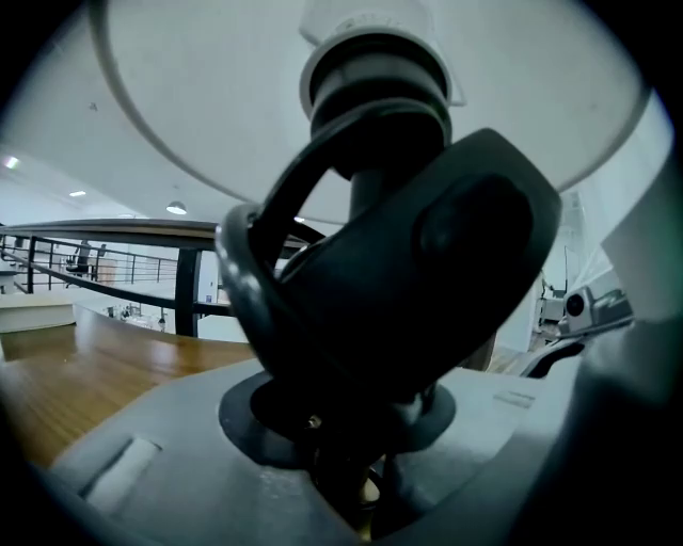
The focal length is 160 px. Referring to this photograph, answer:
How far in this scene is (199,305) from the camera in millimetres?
370

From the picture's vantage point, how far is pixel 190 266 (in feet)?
1.18

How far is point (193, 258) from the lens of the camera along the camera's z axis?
364 mm

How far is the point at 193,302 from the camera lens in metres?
0.36

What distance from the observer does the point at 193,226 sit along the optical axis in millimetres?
350

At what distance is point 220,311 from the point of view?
1.286 feet

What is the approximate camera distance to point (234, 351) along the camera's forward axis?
292 mm
